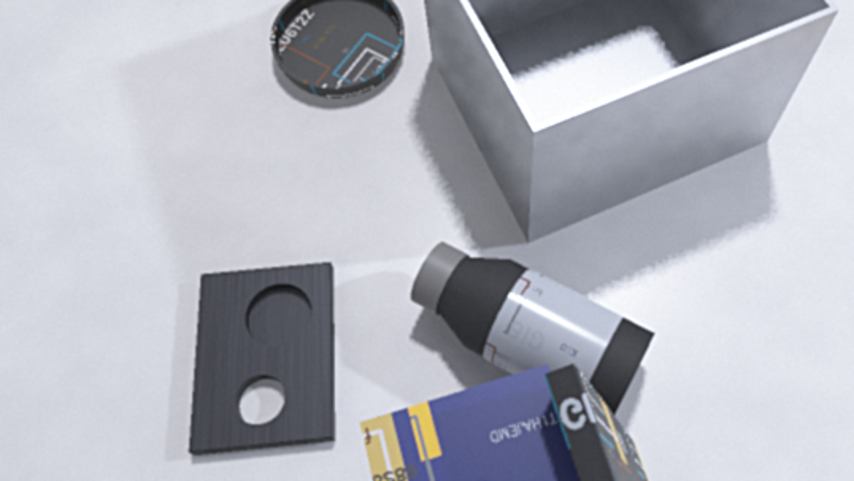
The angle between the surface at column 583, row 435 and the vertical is 76°.
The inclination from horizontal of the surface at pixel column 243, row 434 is 0°.
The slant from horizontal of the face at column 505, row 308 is 14°.
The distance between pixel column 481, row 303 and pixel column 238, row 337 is 4.5 in.
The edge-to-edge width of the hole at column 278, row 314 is 1.2 in.
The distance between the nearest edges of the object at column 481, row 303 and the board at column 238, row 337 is 1.5 in.
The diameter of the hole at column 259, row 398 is 0.8 in.
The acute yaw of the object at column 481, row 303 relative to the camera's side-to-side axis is 31°.
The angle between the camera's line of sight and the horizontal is 65°.
